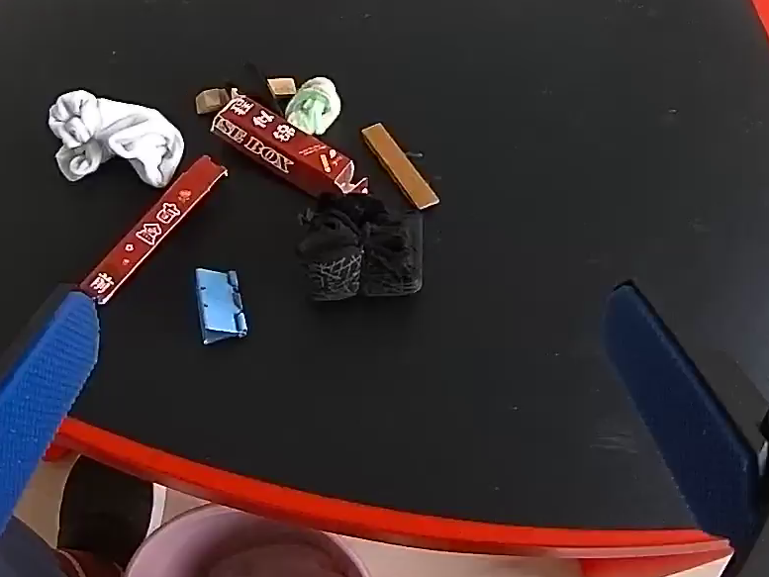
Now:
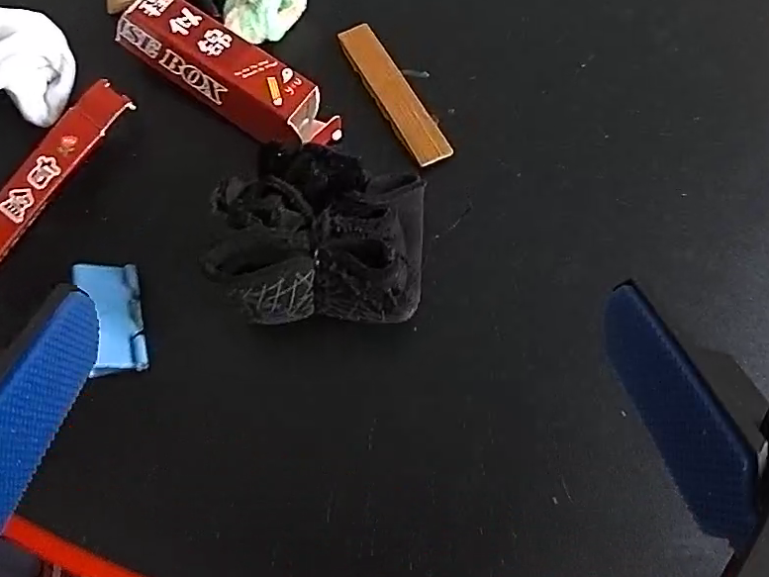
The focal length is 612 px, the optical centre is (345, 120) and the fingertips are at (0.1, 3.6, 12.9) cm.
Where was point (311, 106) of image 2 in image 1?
[348, 172]
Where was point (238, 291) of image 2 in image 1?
[317, 265]
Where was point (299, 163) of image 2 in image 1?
[345, 202]
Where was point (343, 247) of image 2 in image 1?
[377, 241]
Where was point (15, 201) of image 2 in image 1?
[147, 231]
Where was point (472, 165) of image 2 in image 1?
[454, 209]
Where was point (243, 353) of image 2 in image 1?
[309, 322]
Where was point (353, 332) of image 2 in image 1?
[379, 307]
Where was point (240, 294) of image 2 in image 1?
[318, 267]
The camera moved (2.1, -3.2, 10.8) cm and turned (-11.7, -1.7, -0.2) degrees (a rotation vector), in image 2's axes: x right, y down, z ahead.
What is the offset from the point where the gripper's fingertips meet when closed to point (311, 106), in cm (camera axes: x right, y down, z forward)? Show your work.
In image 1: (348, 172)
Lens distortion: small
Without the rotation = (348, 172) rotated by (11.7, 1.7, 0.2) degrees = (366, 47)
Shift in y = 47 − 106 = -59 px
Pixels from centre = 47 − 120 = -73 px
Depth = (focal length × move down − pixels from centre × move ahead) ÷ shift = (612 × (-3.2) − (-73) × 10.8) ÷ (-59) = (-1958.4 − (-788.4)) ÷ (-59) = -1170 ÷ (-59) = 19.8 cm
Right of the camera = (x − centre x) × depth ÷ focal length = (311 − 345) × 19.8 ÷ 612 = -1.1 cm
Down from the camera = (y − centre y) × depth ÷ focal length = (106 − 120) × 19.8 ÷ 612 = -0.5 cm
From the fingertips = (right, down, depth) − fingertips = (-1.1, -0.5, 19.8) − (0.1, 3.6, 12.9) = (-1.2, -4.1, 6.9) cm
Is that point where the fingertips would close? no
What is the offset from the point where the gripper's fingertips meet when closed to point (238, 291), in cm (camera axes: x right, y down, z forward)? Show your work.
In image 1: (317, 265)
Lens distortion: small
Without the rotation = (317, 265) rotated by (11.7, 1.7, 0.2) degrees = (335, 137)
Shift in y = 137 − 291 = -154 px
Pixels from centre = 137 − 120 = 17 px
Depth = (focal length × move down − pixels from centre × move ahead) ÷ shift = (612 × (-3.2) − 17 × 10.8) ÷ (-154) = (-1958.4 − 183.6) ÷ (-154) = -2142 ÷ (-154) = 13.9 cm
Right of the camera = (x − centre x) × depth ÷ focal length = (238 − 345) × 13.9 ÷ 612 = -2.4 cm
Down from the camera = (y − centre y) × depth ÷ focal length = (291 − 120) × 13.9 ÷ 612 = 3.9 cm
From the fingertips = (right, down, depth) − fingertips = (-2.4, 3.9, 13.9) − (0.1, 3.6, 12.9) = (-2.5, 0.3, 1.0) cm
Is that point where the fingertips would close? maybe
